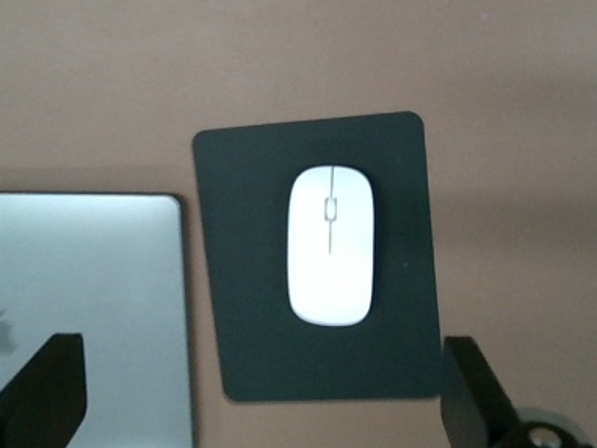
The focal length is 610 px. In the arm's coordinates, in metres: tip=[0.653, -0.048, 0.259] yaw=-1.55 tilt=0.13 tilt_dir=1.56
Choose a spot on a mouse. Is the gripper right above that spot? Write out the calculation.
Mouse: at (331, 245)
Where the gripper would land: (333, 199)
Offset right in the picture ≈ -0.002 m
Offset up in the picture ≈ -0.032 m
Picture right, in the arm's axes = (cos(yaw), sin(yaw)) = (cos(-1.55), sin(-1.55)) = (0.021, -1.000)
Picture up, in the arm's axes = (-sin(yaw), cos(yaw)) = (1.000, 0.021)
Move = offset right * picture right + offset up * picture up = -0.002 * (0.021, -1.000) + (-0.032) * (1.000, 0.021) = (-0.032, 0.001) m
Target = tip + move = (0.653, -0.048) + (-0.032, 0.001) = (0.621, -0.047) m
Distance to move = sqrt((-0.032)^2 + 0.001^2) = 0.032 m
Lined up (within 0.02 m)? 0.032 >= 0.02, so no
